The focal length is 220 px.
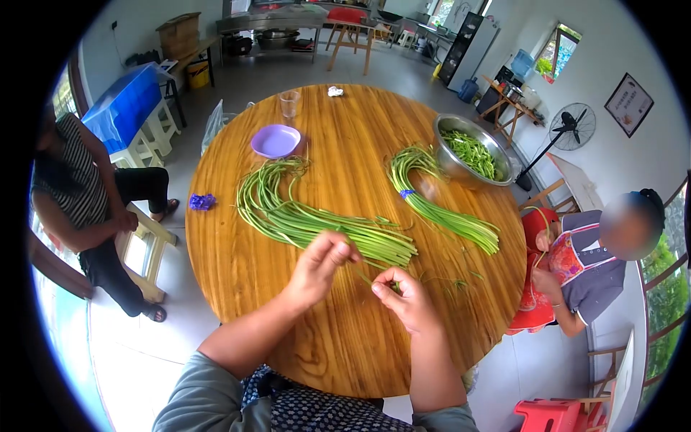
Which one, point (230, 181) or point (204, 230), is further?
point (230, 181)

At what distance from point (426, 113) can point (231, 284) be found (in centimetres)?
97.3

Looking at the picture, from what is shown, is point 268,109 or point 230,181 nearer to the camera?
point 230,181

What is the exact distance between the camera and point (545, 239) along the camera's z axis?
55.7cm

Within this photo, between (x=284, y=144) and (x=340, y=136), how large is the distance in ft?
0.58

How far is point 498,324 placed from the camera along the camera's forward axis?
45.6cm

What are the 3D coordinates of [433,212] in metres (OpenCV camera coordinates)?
(0.172, -0.022, 0.552)

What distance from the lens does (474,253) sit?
0.55 metres

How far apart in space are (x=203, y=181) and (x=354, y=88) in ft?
2.40

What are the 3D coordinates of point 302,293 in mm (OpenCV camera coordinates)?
(-90, 104, 294)

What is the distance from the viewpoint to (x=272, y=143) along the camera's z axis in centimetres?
56.4

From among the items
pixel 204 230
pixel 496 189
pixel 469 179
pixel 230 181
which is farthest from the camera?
pixel 496 189

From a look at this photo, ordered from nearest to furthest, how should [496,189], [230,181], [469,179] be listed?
[230,181], [469,179], [496,189]

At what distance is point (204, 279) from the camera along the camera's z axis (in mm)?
353

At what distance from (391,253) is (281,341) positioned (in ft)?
0.94

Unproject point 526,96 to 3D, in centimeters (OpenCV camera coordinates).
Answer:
(226.6, -174.5, 213.7)

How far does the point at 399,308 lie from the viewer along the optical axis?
0.32 m

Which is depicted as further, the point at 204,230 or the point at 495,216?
the point at 495,216

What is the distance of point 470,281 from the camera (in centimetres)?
50.2

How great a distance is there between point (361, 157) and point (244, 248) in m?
0.40

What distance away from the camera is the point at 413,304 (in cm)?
31.8

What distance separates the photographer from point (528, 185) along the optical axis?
9.822 ft

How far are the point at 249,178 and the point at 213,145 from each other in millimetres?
208
